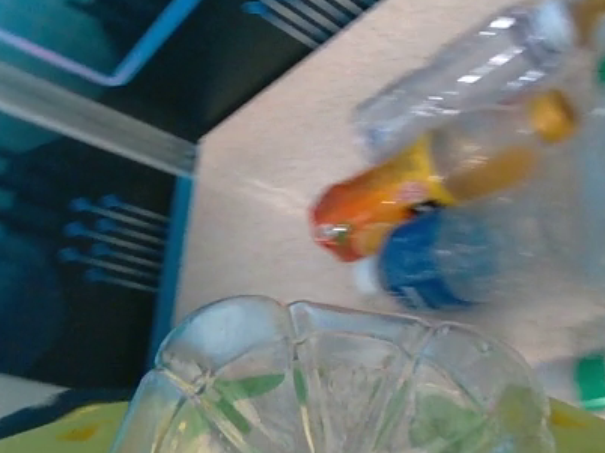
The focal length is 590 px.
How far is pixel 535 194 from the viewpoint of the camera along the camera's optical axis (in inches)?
13.02

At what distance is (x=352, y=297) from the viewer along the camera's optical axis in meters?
0.496

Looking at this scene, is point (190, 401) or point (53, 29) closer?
point (190, 401)

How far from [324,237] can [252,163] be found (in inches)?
11.13

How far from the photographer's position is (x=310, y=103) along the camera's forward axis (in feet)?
2.132

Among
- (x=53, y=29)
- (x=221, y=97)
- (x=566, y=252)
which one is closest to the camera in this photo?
(x=566, y=252)

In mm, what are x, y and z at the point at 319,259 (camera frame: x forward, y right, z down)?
(547, 16, 30)

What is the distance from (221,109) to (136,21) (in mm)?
180

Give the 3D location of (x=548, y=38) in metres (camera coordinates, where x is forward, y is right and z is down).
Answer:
(0.370, 0.156, -0.119)

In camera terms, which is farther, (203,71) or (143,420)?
(203,71)

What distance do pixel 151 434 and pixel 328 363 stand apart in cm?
2.1

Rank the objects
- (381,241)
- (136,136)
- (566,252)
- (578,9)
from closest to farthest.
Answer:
(566,252), (578,9), (381,241), (136,136)

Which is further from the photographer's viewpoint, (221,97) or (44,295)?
(221,97)

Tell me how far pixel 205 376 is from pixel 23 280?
74.9cm

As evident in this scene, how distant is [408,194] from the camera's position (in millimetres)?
400

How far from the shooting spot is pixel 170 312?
79.1cm

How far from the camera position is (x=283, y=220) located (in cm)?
62.0

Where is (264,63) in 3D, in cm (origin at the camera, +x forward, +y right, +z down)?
(72.2, -4.7, -20.0)

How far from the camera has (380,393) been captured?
0.203ft

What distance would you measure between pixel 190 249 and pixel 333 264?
30.5 cm

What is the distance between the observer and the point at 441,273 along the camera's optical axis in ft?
1.166

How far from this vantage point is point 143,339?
807mm

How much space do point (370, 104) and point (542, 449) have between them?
1.367ft
